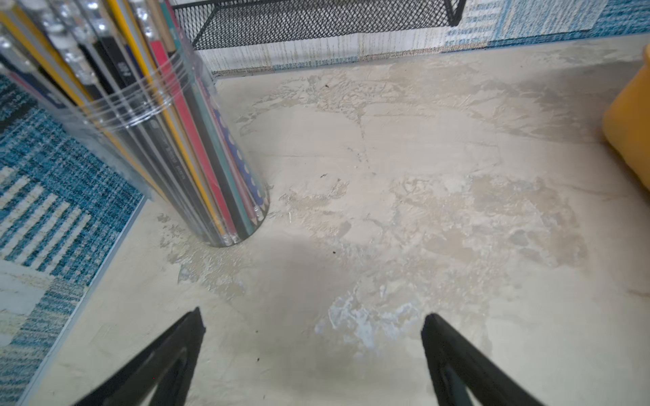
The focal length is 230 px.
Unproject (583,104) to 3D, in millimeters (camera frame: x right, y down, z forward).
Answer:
(288, -93, 244)

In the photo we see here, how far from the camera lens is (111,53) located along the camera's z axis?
0.100 m

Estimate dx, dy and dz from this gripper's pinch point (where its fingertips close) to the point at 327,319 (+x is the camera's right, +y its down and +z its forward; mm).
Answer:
(9, 37, 78)

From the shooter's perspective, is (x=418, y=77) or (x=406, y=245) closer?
(x=406, y=245)

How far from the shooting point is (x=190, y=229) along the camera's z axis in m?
0.209

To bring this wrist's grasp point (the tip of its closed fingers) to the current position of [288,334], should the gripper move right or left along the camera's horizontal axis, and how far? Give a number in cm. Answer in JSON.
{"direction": "left", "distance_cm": 2.1}

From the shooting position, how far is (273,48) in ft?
1.287

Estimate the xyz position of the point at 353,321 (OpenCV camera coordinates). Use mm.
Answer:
(28, 87, 170)

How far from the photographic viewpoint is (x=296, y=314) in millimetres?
179

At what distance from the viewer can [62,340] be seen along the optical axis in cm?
20.0

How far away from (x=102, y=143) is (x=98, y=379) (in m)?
0.177

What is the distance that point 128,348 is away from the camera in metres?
0.185

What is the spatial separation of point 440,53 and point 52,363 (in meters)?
0.551

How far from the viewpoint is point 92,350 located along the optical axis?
190 millimetres

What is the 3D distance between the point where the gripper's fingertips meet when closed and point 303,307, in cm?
9.2

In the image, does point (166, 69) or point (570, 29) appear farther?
point (570, 29)

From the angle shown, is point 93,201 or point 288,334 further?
point 93,201

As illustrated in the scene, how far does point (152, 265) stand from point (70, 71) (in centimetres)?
17.9

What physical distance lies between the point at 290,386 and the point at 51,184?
0.313m

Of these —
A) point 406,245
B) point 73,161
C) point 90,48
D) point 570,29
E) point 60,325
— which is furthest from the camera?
point 570,29

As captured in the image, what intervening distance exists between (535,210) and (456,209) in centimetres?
6.1

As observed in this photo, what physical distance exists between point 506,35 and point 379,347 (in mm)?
457

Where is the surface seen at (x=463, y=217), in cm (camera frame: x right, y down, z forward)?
(13.0, 1.6, 19.9)

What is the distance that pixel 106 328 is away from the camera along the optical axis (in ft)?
0.648

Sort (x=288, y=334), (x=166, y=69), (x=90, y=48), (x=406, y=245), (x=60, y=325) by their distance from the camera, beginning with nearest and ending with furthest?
(x=90, y=48), (x=166, y=69), (x=288, y=334), (x=406, y=245), (x=60, y=325)

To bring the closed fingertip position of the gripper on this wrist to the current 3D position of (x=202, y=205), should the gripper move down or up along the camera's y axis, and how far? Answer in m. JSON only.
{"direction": "up", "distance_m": 0.045}

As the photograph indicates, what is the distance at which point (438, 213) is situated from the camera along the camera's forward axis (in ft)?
0.672
